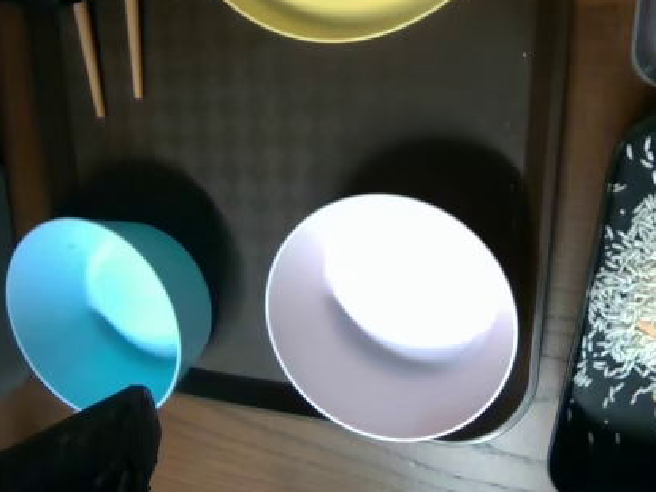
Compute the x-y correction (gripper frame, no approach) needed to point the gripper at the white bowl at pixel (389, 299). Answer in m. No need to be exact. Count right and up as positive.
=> [-0.01, -0.07]
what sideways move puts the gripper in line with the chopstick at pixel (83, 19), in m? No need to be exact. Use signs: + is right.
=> -0.19
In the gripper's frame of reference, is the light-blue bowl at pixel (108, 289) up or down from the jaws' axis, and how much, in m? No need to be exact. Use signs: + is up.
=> -0.09
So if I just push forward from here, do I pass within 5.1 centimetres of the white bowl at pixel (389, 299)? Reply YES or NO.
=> NO
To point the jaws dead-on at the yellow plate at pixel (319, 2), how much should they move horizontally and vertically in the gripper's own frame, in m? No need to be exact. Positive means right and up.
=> [-0.04, 0.08]
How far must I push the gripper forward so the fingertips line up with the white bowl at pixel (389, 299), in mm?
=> 169
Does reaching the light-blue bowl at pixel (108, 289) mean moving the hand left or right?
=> left
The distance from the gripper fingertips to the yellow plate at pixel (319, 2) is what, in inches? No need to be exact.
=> 9
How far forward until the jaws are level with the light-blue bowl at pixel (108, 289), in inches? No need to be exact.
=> 9
